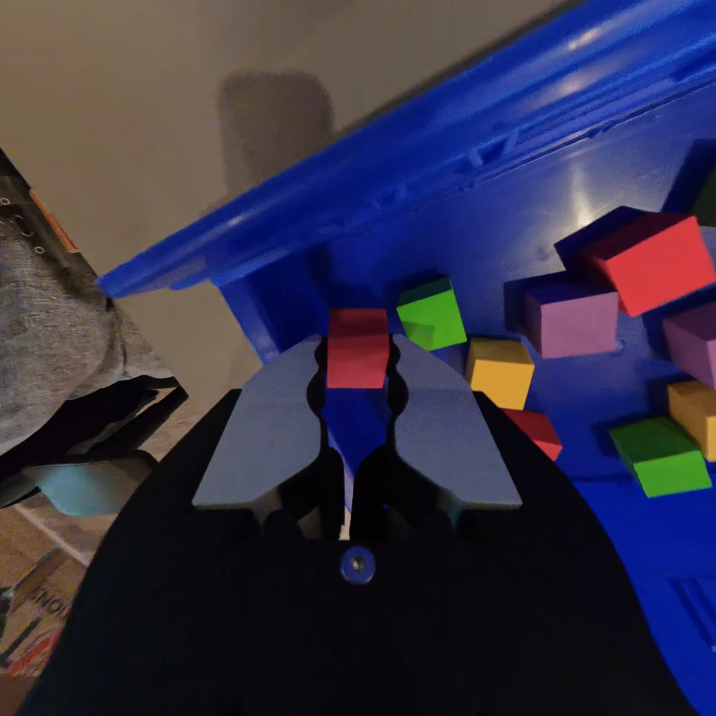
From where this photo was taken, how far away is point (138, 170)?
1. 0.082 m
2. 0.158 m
2
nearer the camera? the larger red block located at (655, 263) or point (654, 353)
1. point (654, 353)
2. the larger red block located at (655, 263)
2
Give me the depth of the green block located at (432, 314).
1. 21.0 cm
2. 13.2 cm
2
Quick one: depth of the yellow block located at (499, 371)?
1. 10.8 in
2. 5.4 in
2
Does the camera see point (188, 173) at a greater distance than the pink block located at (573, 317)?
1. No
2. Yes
2
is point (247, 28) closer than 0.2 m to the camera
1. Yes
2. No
1
